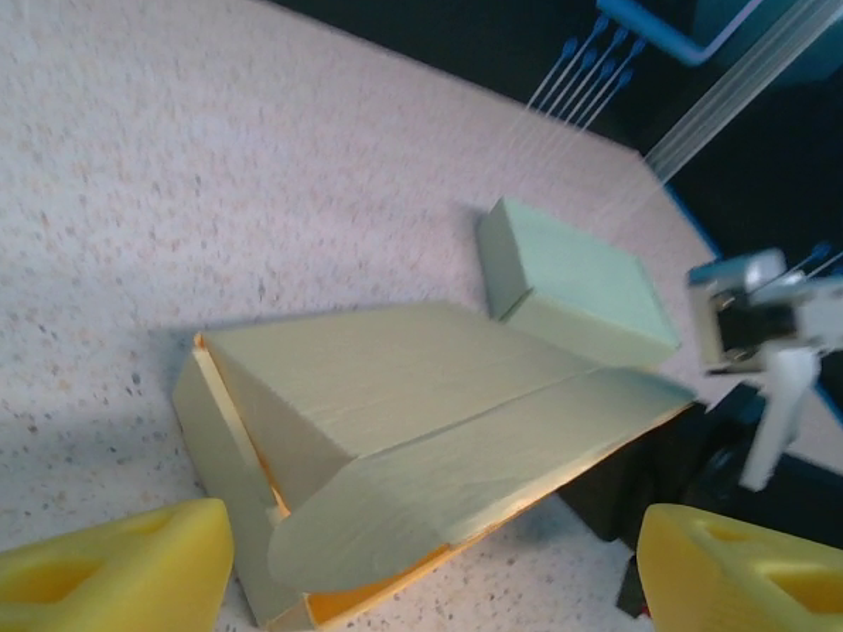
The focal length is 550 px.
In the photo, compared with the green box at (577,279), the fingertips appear lower.
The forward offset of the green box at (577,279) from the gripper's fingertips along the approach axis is 312mm.
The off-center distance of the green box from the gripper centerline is 104mm right.
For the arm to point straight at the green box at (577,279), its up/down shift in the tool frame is 79mm down.
